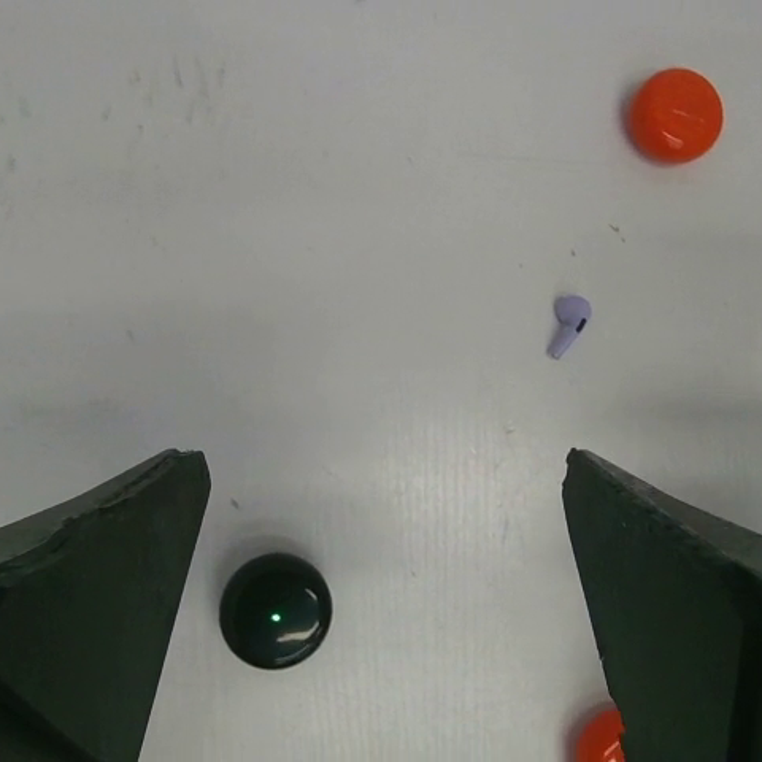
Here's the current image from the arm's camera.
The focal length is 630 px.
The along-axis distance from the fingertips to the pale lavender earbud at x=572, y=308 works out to 147 millimeters.
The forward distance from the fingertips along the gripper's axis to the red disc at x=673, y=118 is 226 millimeters.
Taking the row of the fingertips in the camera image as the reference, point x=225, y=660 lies below it.
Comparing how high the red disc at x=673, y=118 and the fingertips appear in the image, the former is higher.
